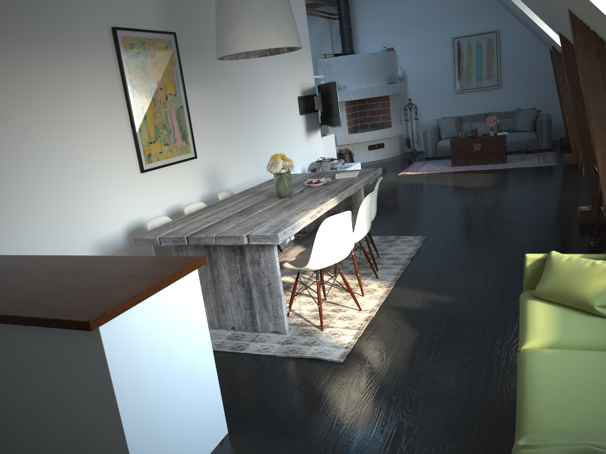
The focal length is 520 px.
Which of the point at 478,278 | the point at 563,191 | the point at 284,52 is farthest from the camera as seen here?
the point at 563,191

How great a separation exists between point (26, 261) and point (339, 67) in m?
9.43

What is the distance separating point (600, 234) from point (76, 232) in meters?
4.50

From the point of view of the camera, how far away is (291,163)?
430 cm

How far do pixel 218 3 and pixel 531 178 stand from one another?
5.52m

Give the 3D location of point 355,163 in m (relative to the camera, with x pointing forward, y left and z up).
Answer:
(7.90, -0.80, 0.96)

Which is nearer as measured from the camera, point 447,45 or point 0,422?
point 0,422

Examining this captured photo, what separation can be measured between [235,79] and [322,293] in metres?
2.88

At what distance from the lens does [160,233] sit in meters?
3.67

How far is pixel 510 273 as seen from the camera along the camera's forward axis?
420 centimetres

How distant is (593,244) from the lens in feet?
14.5

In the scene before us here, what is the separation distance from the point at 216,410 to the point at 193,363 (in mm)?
323

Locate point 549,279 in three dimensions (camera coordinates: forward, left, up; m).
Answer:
(2.58, -1.21, -0.26)

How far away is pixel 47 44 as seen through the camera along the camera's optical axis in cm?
365

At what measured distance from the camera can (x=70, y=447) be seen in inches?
84.7

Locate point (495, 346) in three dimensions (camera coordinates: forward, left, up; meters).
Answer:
(3.11, -1.14, -0.71)

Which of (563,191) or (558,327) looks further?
(563,191)

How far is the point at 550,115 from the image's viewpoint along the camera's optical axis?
10574 millimetres

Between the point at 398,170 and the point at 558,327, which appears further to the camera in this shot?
the point at 398,170

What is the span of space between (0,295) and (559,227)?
485 cm

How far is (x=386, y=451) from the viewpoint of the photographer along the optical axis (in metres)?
2.34

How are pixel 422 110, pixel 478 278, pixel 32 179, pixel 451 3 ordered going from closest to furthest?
pixel 32 179 → pixel 478 278 → pixel 451 3 → pixel 422 110

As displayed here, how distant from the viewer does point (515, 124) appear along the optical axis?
10505 millimetres
